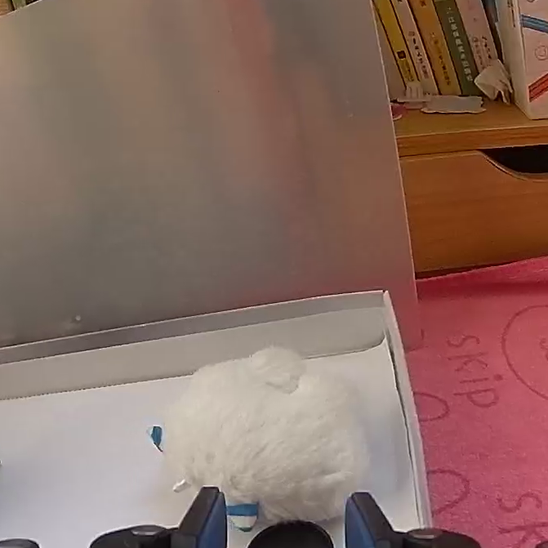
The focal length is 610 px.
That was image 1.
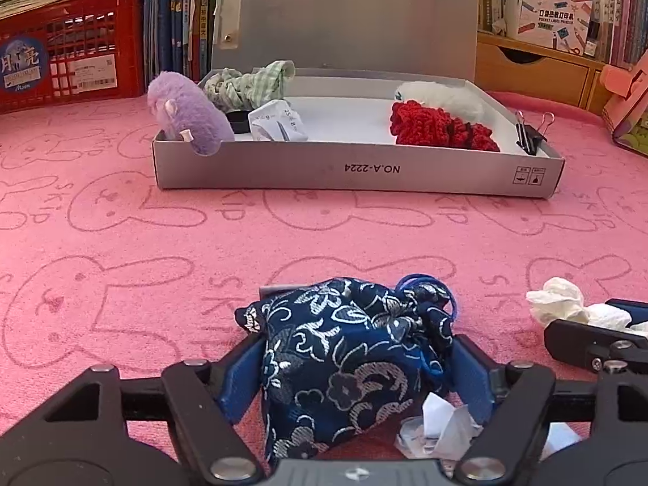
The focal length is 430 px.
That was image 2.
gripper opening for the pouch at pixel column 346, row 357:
6.4 centimeters
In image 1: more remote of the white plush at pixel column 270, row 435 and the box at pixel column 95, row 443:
the box
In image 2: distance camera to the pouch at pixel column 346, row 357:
12.7 centimeters
